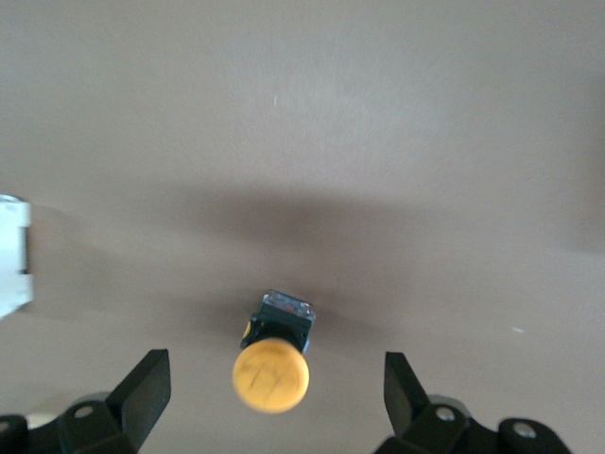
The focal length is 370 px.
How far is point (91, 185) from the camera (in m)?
0.24
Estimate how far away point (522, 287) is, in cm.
25.0
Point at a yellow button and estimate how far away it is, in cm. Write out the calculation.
Location: (269, 369)
Opposite edges: (233, 375), (308, 375)
Size in pixels = 308 − 233 = 75 px
Real size ≈ 3.8 cm
Distance = focal length × real size ÷ size in pixels = 370 × 3.8 ÷ 75 = 18.7 cm
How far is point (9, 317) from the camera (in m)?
0.26
